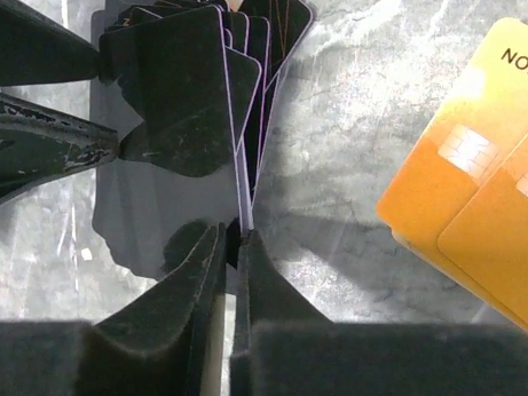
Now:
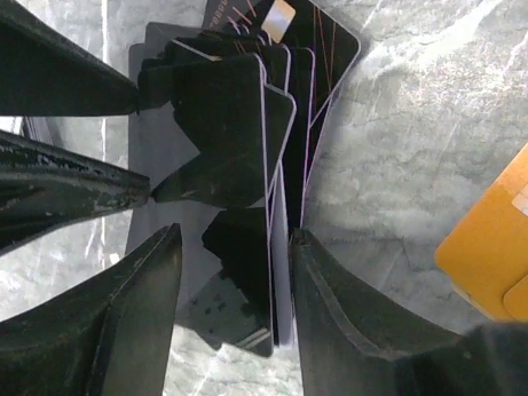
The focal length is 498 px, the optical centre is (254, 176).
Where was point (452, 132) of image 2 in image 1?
[387, 97]
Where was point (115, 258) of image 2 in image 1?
[86, 253]
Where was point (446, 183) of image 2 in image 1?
[384, 146]
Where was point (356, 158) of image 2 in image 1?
[304, 131]
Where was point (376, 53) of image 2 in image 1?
[315, 32]
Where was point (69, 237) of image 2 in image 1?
[40, 237]
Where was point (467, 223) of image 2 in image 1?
[402, 176]
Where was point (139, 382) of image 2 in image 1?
on the gripper
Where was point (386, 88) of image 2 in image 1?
[326, 63]
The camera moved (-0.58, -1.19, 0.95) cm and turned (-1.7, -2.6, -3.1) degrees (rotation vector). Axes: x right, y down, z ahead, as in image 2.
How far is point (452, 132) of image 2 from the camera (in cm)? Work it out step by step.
Match in image 1: (387, 97)
Lens distortion: small
Corrected for the turn = (387, 97) rotated by (1.7, 2.6, 3.1) degrees = (417, 89)
Shift in y = 89 - 132 = -43 px
Pixels from centre = 89 - 176 = -87 px
Depth = (focal length * move down - pixels from centre * move ahead) / shift = (498 * (-1.19) - (-87) * 0.95) / (-43) = (-592.62 - (-82.65)) / (-43) = -509.97 / (-43) = 11.9 cm
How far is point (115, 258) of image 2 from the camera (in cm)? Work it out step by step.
Match in image 1: (86, 253)
Lens distortion: small
Corrected for the turn = (86, 253) rotated by (1.7, 2.6, 3.1) degrees = (108, 229)
Shift in y = 229 - 258 = -29 px
Pixels from centre = 229 - 176 = 53 px
Depth = (focal length * move down - pixels from centre * move ahead) / shift = (498 * (-1.19) - 53 * 0.95) / (-29) = (-592.62 - 50.35) / (-29) = -642.97 / (-29) = 22.2 cm
